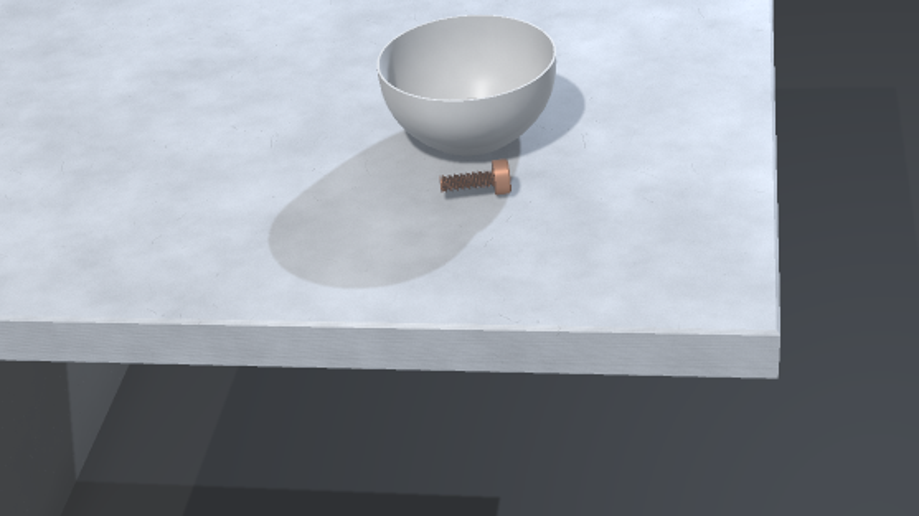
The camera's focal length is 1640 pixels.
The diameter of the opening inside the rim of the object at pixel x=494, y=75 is 0.098 metres.
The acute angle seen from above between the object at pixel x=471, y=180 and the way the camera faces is 87°.
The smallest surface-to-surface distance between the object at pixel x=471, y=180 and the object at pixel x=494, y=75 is 0.016 metres.
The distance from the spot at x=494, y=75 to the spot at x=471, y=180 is 0.108 metres.
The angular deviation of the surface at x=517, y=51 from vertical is 15°.
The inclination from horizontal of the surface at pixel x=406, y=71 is 71°.
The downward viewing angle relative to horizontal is 35°.
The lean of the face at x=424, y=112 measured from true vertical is 5°.
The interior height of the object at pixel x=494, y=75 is 0.044 metres.
